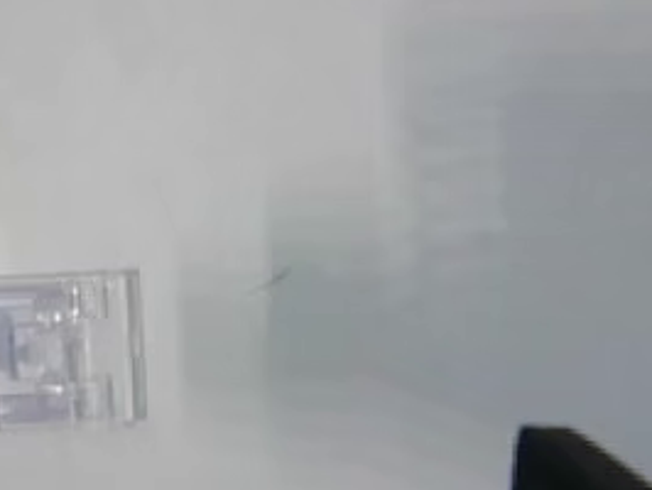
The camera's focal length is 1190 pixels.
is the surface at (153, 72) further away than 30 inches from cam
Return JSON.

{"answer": false}

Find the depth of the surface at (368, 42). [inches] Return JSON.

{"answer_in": 11.6}

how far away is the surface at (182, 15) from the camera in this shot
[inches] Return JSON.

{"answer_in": 11.5}

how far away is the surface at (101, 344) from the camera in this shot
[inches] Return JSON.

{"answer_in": 11.6}

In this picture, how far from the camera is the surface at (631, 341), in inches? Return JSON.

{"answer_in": 11.9}

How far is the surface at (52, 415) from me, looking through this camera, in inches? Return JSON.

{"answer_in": 11.6}

